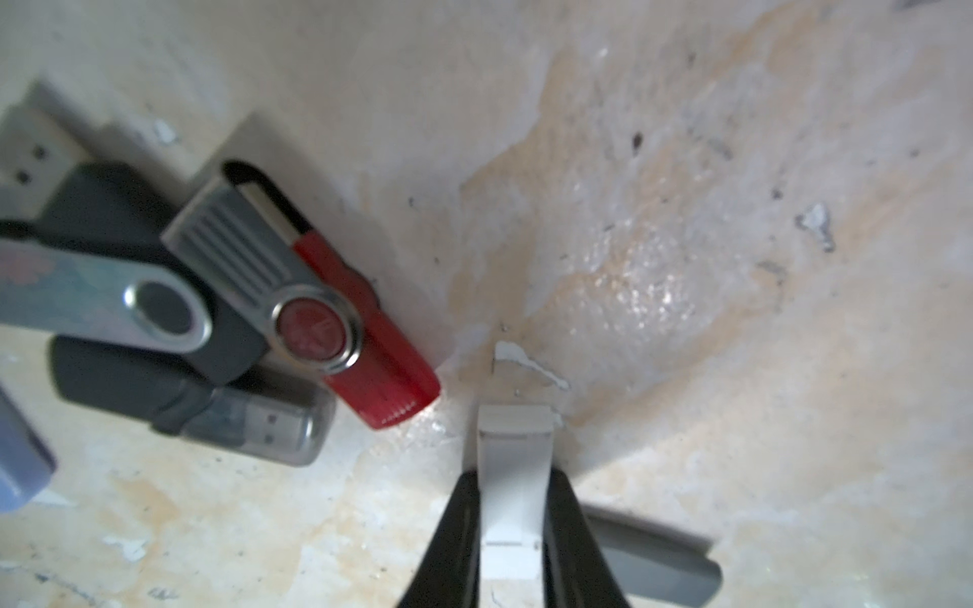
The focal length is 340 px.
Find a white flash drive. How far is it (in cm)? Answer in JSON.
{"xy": [514, 447], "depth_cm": 7.9}
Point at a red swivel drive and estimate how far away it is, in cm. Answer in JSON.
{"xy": [337, 310], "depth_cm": 6.4}
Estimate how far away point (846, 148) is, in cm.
6.2
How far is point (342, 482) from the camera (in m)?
0.096
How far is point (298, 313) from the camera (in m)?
0.063
